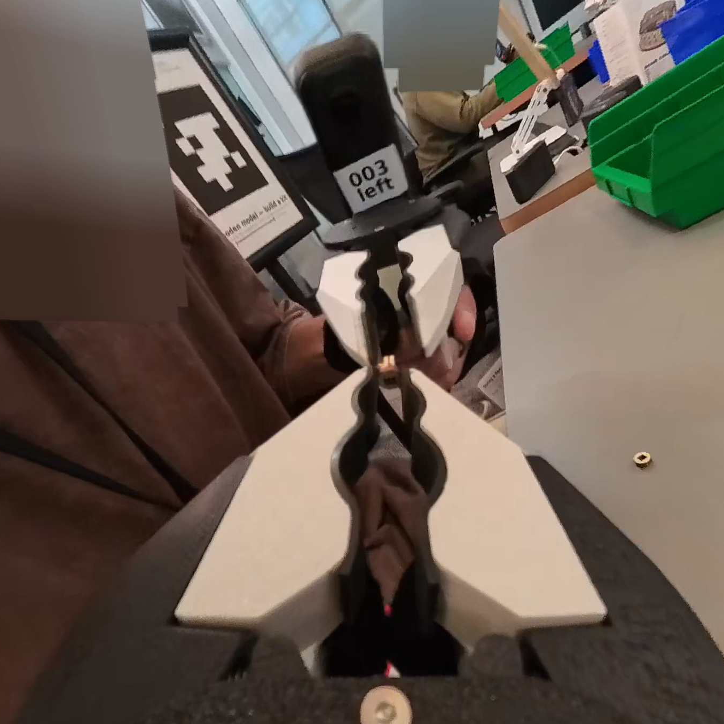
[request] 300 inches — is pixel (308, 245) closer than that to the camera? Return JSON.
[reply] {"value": true}
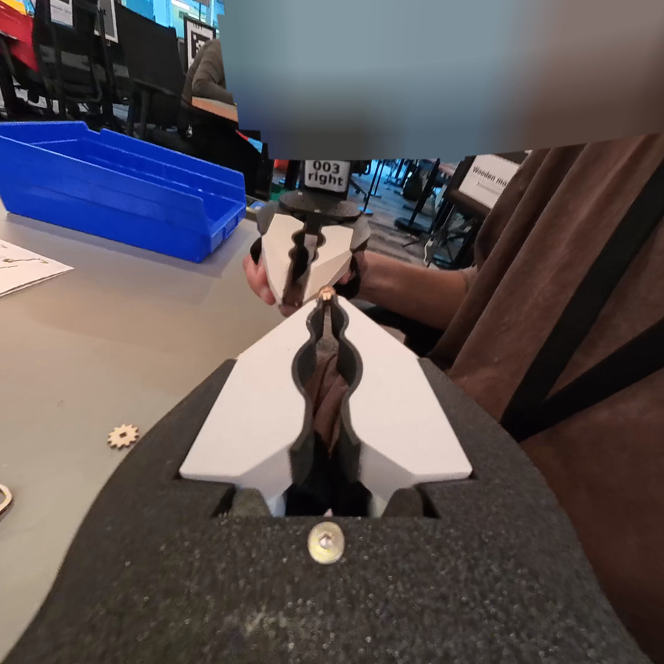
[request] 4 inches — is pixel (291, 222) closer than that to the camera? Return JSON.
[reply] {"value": false}
